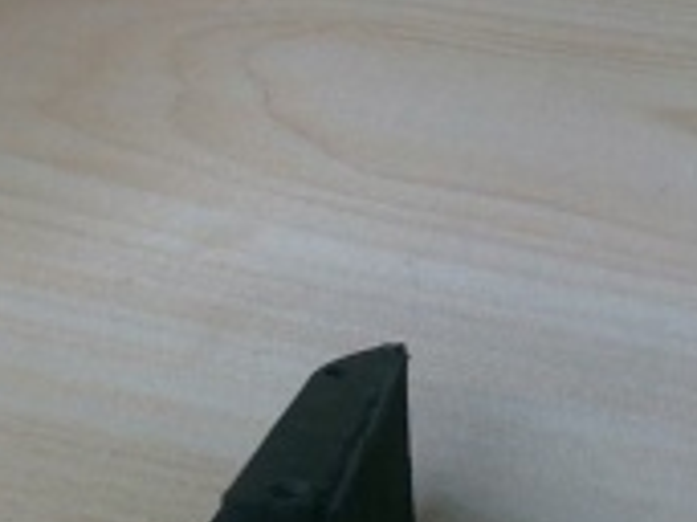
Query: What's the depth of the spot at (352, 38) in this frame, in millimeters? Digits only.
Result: 160
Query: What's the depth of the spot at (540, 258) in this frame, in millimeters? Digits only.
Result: 127
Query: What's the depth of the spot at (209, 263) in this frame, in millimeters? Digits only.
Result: 138
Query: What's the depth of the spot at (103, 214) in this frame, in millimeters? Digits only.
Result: 147
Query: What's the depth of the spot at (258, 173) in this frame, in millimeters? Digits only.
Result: 146
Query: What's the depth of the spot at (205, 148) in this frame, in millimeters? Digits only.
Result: 151
